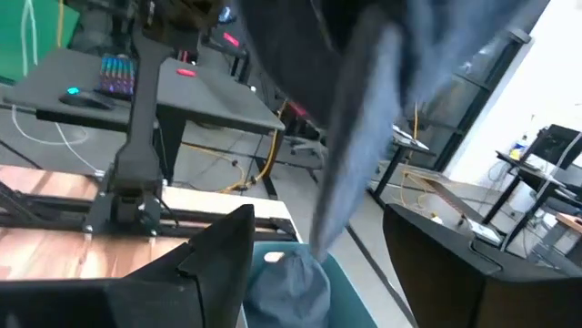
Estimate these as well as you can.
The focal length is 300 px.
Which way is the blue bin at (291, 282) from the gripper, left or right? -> left
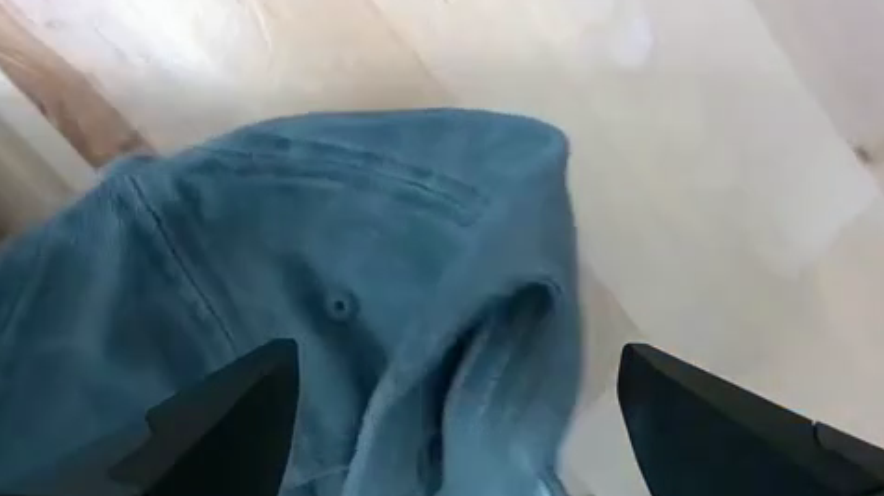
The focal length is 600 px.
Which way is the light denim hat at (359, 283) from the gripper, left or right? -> left
